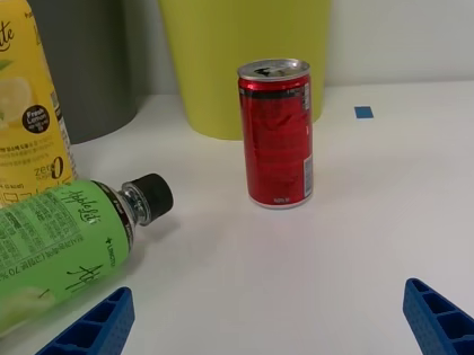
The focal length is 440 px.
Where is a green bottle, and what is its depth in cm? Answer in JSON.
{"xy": [45, 250], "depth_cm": 23.1}
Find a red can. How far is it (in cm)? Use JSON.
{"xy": [275, 105], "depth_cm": 30.0}
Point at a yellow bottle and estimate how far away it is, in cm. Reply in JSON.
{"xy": [34, 142], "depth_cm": 32.7}
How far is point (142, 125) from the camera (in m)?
0.518
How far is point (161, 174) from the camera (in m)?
0.408
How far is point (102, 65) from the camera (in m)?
0.467
